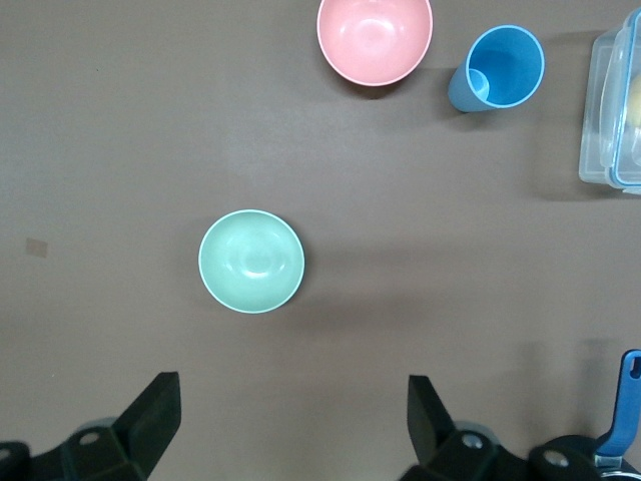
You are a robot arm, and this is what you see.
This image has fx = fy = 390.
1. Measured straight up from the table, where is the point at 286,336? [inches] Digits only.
0.0
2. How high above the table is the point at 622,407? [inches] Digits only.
3.5
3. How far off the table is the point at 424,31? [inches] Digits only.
1.7
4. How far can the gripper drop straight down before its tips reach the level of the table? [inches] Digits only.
15.0
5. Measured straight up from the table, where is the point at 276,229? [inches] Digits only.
0.6
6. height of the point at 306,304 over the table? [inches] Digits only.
0.0
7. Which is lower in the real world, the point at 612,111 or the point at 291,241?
point at 291,241
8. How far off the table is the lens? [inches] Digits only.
21.0
